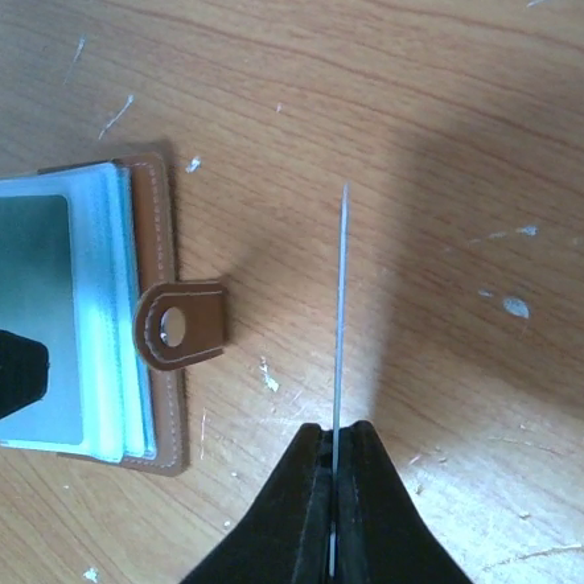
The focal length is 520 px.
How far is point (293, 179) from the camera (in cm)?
14.6
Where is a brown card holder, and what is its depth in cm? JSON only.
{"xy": [198, 299], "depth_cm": 14.6}
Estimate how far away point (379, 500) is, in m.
0.064
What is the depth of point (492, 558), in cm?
12.7
